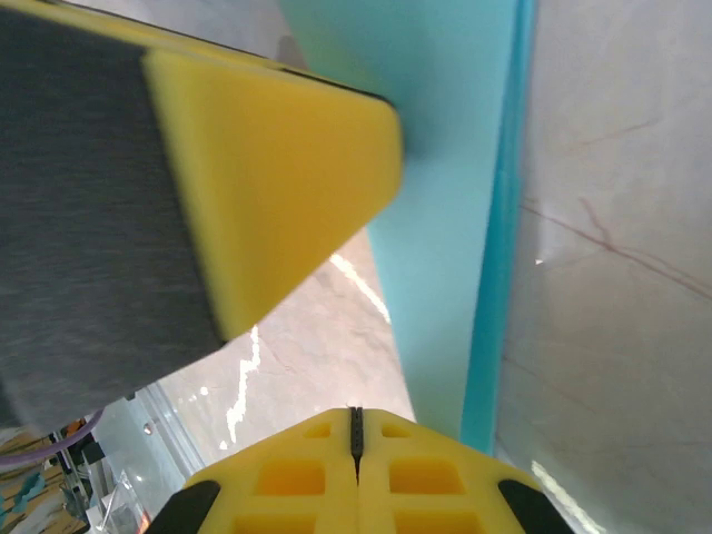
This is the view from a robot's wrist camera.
**What's the distance to point x=227, y=417 from the camera position?**
I'd say 21.3 cm.

**Need the closer of point x=314, y=33 and point x=611, y=111 to the camera.**
Should be point x=611, y=111.

**Distance from camera: which is greater, point x=266, y=49 or point x=551, y=149?**
Point x=266, y=49 is further.

**How far from the camera would you say point x=371, y=58 is?**
I'd estimate 8.2 cm.

**Distance of point x=551, y=149 relative to point x=314, y=33?**
About 5.6 cm apart.

**Tell me the distance between the camera and point x=352, y=381.**
Maybe 12.3 cm.

**Based on this photo, what's the distance between point x=227, y=417 and point x=266, y=49?**
Approximately 17.0 cm.

**Can you measure point x=611, y=111 to point x=371, y=58?**
4.4 cm or so.

